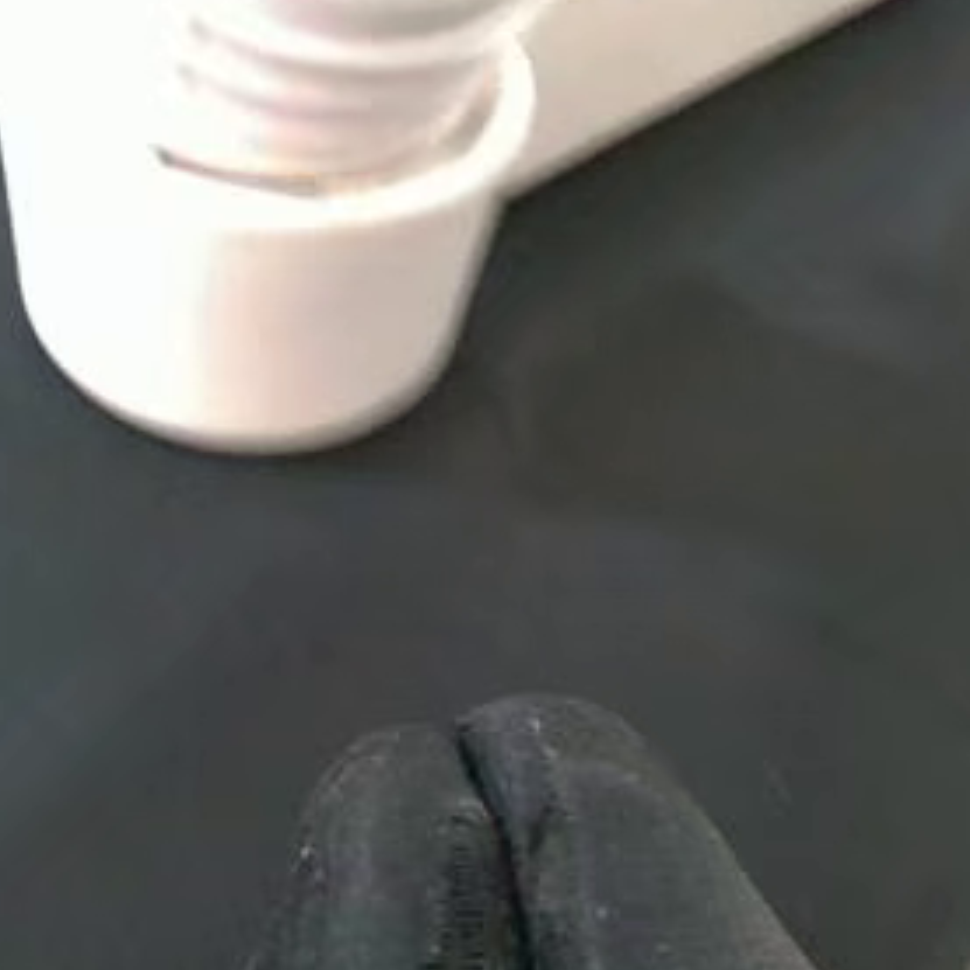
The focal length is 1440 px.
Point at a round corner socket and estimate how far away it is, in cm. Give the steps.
Location: (250, 320)
Edge pixels: (26, 303), (487, 237)
Apparent span = √((487 − 26)² + (303 − 237)²) = 466 px
Physical span ≈ 6.2 cm
Depth = focal length × physical span / apparent span = 1440 × 6.2 / 466 = 19.2 cm
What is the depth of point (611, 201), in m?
0.243
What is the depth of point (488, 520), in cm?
20.2
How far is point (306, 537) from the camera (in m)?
0.194
